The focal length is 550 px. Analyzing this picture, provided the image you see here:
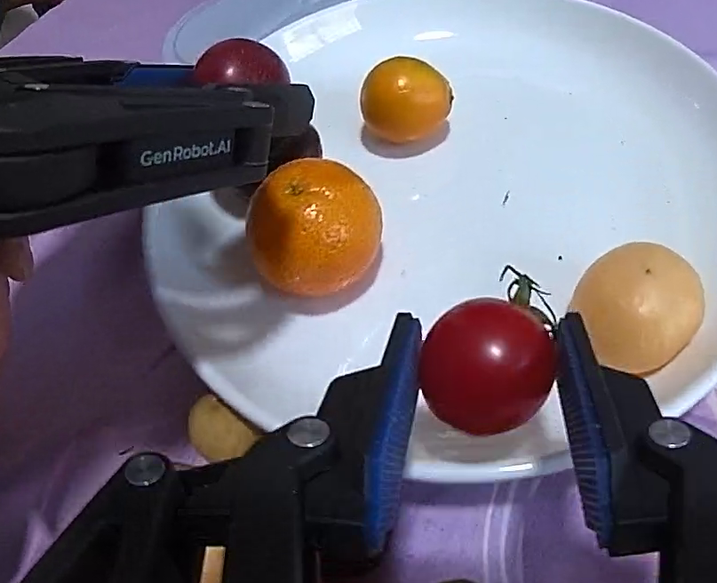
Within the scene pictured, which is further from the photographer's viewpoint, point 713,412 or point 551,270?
point 551,270

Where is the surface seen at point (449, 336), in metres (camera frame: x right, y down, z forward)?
(0.018, 0.009, 0.110)

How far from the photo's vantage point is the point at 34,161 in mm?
84

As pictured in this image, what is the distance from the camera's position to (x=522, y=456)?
0.13m

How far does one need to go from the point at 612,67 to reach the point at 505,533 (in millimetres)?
221

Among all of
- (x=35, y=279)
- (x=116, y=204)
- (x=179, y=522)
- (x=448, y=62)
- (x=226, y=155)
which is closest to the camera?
(x=179, y=522)

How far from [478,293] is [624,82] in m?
0.14

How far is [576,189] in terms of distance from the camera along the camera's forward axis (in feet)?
0.69

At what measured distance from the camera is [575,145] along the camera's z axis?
8.84 inches

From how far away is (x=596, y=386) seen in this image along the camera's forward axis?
0.09 m

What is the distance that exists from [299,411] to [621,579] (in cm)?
10.9

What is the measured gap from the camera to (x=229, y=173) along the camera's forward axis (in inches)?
4.89

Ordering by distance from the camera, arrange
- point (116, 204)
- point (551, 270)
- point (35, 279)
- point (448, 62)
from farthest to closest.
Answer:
point (448, 62) → point (35, 279) → point (551, 270) → point (116, 204)

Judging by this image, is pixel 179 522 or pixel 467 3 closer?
pixel 179 522

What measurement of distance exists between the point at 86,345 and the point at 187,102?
150mm

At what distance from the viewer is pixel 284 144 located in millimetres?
210

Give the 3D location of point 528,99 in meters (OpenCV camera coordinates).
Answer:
(0.082, -0.094, 0.247)

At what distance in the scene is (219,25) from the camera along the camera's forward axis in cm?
35.7

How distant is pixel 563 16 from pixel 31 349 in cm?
31.6

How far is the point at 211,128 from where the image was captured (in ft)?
0.38

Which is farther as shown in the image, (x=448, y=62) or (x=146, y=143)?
(x=448, y=62)

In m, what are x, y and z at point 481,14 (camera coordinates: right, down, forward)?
(0.063, -0.150, 0.264)

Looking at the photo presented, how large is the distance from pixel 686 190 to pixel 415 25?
0.556 feet
